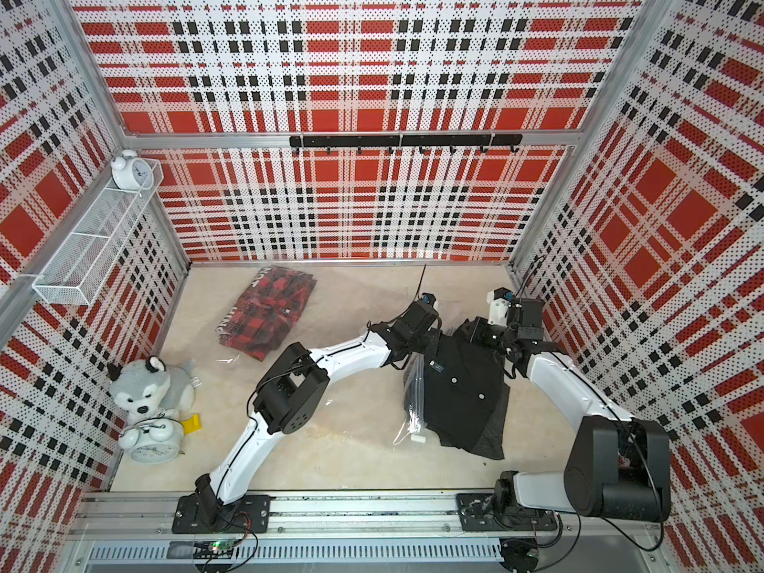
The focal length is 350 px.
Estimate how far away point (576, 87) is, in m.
0.842
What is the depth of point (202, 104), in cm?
86.1
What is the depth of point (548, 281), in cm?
110.5
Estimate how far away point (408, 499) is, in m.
0.778
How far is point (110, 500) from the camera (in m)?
0.781
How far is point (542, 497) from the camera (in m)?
0.572
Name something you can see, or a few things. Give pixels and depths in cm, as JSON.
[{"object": "red black plaid shirt", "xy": [257, 321], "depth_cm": 103.9}, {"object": "white alarm clock on shelf", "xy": [130, 171], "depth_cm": 81.3}, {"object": "white wire mesh shelf", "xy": [105, 237], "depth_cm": 71.0}, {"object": "yellow small block", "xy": [194, 424], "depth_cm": 85.5}, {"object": "grey husky plush toy", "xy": [148, 388], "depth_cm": 74.3}, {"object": "black hook rail", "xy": [484, 142], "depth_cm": 90.4}]
